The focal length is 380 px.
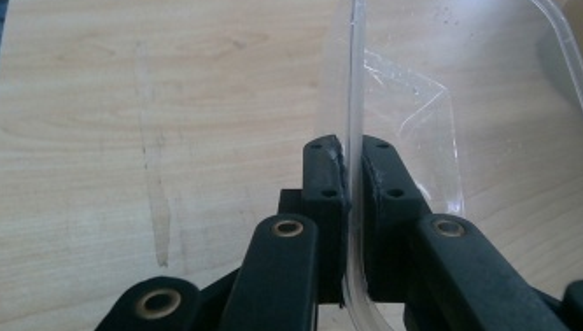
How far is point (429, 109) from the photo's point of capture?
0.791 ft

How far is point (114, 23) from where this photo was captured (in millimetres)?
263

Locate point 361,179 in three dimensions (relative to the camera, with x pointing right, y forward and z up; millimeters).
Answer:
(18, 95, -3)

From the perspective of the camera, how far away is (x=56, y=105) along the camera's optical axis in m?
0.22

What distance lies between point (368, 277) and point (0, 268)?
0.555 ft

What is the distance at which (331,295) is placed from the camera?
82 mm

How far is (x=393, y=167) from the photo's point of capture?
0.09m

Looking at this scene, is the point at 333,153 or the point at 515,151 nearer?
the point at 333,153

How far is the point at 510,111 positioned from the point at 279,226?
23.5 centimetres

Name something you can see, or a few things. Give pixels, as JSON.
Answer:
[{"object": "clear plastic lid", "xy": [499, 77]}]

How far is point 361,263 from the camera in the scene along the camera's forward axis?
87 millimetres

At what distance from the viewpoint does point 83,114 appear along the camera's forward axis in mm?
220

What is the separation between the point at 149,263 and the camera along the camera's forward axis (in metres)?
0.18

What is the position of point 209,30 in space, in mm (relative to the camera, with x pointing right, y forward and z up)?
(-57, 268, 95)

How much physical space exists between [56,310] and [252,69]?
168 millimetres

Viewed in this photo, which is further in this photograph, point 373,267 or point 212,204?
point 212,204

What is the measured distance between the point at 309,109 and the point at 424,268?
177mm

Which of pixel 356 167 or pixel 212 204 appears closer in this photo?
pixel 356 167
